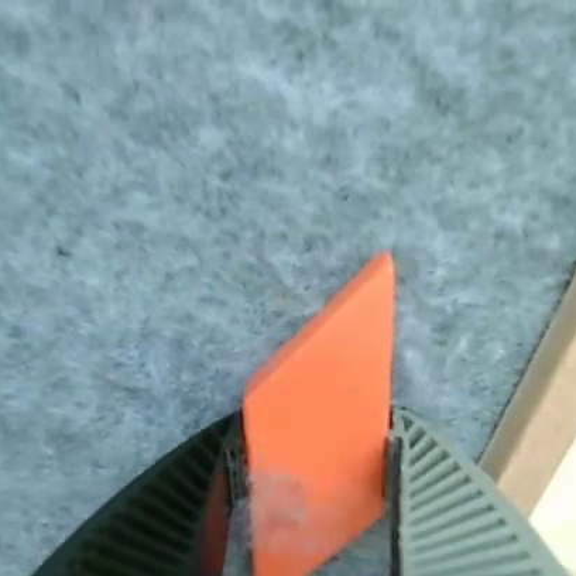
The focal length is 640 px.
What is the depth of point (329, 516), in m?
0.119
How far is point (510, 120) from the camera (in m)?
0.103
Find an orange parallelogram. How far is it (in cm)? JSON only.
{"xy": [316, 403], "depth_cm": 11.1}
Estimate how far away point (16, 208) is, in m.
0.108
